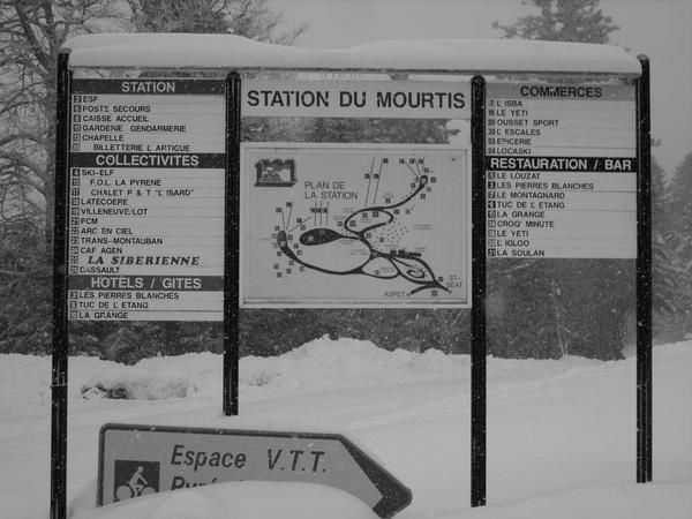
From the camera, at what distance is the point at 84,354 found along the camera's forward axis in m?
18.7

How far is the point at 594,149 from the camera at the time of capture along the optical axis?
499cm

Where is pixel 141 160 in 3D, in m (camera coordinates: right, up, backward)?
(-1.56, 0.75, -4.89)

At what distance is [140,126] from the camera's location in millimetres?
4875

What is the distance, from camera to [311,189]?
4.98 metres

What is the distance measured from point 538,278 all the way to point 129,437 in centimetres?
2654

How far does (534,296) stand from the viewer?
2938 cm

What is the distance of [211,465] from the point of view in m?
4.30

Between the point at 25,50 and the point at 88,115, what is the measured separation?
17.7 meters

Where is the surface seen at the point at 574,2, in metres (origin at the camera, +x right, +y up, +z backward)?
(12.28, 13.76, -34.47)

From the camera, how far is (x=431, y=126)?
83.7 feet

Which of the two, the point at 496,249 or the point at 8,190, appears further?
the point at 8,190

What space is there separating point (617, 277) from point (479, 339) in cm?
2734

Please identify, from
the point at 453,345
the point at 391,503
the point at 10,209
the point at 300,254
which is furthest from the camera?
the point at 453,345

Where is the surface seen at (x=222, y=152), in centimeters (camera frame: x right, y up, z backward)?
(-94, 81, -488)

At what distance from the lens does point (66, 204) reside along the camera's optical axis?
4.80 metres

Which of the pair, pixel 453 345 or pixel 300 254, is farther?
pixel 453 345

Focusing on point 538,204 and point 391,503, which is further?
point 538,204

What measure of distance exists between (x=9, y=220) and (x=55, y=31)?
6.57 metres

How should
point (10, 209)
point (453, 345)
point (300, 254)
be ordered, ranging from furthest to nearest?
1. point (453, 345)
2. point (10, 209)
3. point (300, 254)

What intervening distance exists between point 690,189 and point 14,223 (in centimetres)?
4916

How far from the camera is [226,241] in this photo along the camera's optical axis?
15.8 feet

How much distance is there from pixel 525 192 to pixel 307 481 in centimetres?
268
